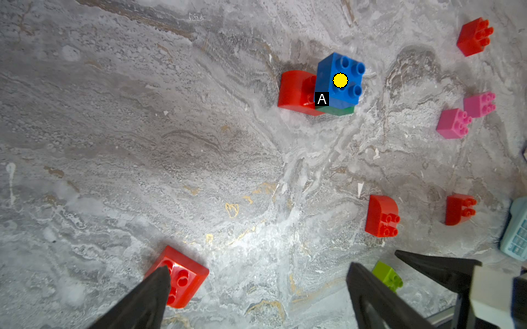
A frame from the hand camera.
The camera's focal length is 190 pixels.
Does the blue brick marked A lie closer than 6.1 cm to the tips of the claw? Nope.
